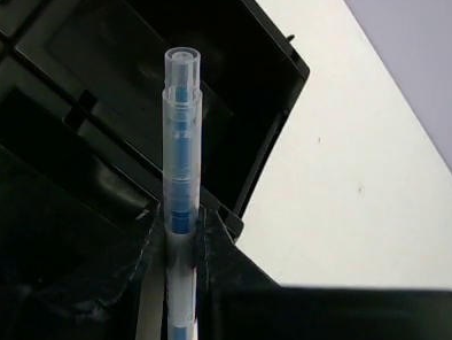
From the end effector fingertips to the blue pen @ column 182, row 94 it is 5 cm.
